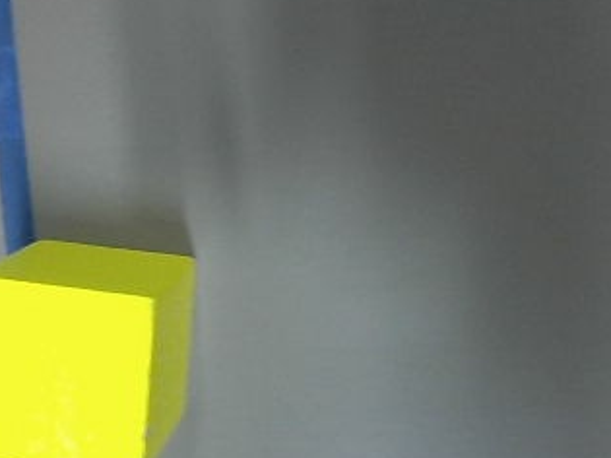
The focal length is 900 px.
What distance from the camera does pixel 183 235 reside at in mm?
282

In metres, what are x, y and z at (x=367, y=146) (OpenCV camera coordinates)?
(0.019, -0.025, 0.271)

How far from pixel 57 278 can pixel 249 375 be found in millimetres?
72

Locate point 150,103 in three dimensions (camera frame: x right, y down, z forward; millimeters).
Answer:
(-47, -38, 276)

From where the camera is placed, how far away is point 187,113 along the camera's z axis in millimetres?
275

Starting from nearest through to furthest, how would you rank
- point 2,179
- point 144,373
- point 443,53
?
point 144,373 < point 443,53 < point 2,179

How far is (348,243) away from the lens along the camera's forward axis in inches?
10.91

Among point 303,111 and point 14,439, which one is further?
point 303,111

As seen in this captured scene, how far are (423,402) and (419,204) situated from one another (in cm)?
6.3

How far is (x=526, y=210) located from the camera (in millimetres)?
269

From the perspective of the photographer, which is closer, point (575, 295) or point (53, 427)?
point (53, 427)

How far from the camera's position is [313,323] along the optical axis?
28.3 cm

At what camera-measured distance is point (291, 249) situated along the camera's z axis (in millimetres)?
279

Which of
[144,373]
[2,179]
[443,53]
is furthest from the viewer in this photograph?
[2,179]

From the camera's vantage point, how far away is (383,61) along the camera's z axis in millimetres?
266

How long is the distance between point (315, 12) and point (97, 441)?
13.5 centimetres

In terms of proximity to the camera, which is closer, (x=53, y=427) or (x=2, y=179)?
(x=53, y=427)

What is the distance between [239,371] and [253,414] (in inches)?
0.57

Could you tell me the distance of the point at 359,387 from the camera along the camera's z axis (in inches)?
11.22

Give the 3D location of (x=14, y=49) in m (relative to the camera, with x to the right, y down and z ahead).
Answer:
(-0.089, -0.055, 0.276)

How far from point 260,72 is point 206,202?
0.143 ft

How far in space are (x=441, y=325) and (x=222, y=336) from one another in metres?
0.069

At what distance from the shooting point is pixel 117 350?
0.240 meters
